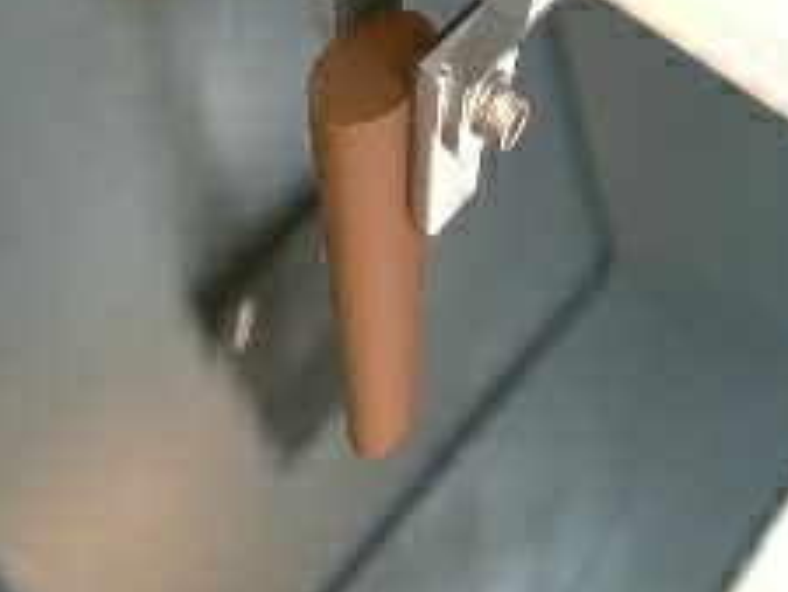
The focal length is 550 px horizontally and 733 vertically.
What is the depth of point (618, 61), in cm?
44.1
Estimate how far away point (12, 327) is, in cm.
31.2
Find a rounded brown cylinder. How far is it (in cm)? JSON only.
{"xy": [358, 92], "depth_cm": 12.8}
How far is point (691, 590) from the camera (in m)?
0.449
